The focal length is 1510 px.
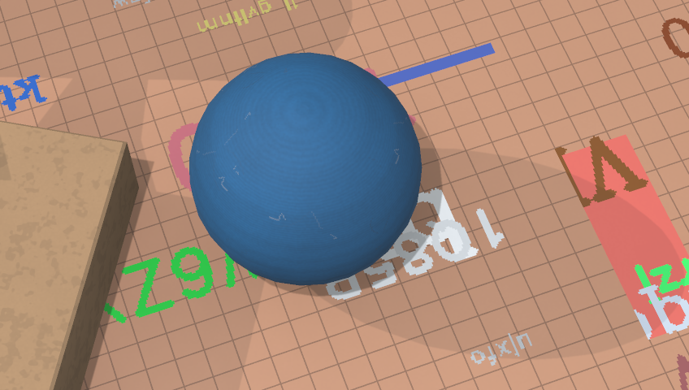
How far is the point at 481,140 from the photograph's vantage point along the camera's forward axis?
433 millimetres

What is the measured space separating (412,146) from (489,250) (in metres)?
0.050

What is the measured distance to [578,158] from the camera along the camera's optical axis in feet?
1.411

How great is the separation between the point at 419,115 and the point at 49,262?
0.385ft

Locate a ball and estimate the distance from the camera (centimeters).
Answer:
(305, 169), 36.4 centimeters

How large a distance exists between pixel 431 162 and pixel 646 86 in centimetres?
6.8

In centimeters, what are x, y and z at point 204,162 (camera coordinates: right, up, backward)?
(-3.5, 0.8, -37.7)

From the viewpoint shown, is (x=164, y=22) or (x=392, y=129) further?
(x=164, y=22)

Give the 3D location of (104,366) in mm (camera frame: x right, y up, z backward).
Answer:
(-64, -46, -401)

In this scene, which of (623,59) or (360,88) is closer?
(360,88)

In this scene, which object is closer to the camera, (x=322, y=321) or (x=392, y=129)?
(x=392, y=129)

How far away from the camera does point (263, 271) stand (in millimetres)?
384

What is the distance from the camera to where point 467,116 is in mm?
437

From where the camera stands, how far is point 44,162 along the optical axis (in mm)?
398

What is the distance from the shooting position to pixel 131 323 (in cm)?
40.7

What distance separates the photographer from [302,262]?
0.375m

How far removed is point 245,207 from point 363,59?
3.64 inches

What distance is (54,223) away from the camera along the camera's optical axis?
390mm
